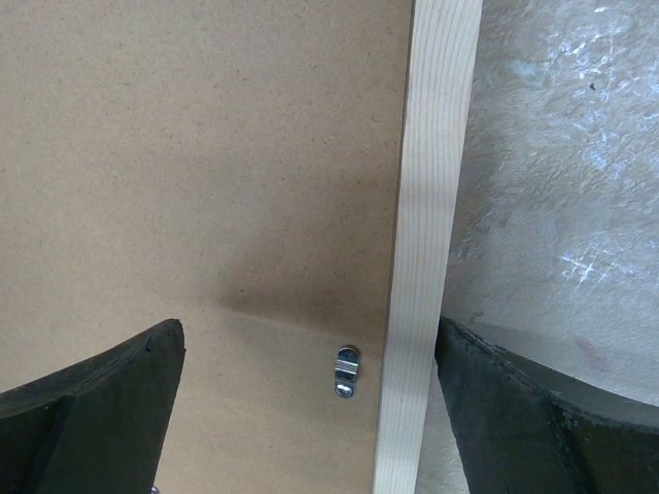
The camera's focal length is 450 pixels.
What is the Euclidean distance between point x=237, y=255 and point x=532, y=47? I need it in inches. No need to be exact. Tell me briefly. Answer: Roughly 4 in.
Estimate how far point x=349, y=117 lies from point x=333, y=206 in the physical scene. I need it in inches. No need to be exact. Tell me briefly. Answer: I'd say 1 in.
I'm checking: point x=375, y=117 further than 4 in from the camera? Answer: yes
I'd like to know which is nearer the camera: point x=532, y=47 or point x=103, y=182. Tell me briefly. Answer: Closer: point x=532, y=47
Measure how much further back point x=237, y=255 is relative to point x=349, y=117. I need it in inches. No need to be exact. Tell me briefly. Answer: Point x=237, y=255 is farther by 1 in.
i need the depth for point x=144, y=210
I need it in inches. No need to be exact. Tell me briefly. Answer: That's 6 in.
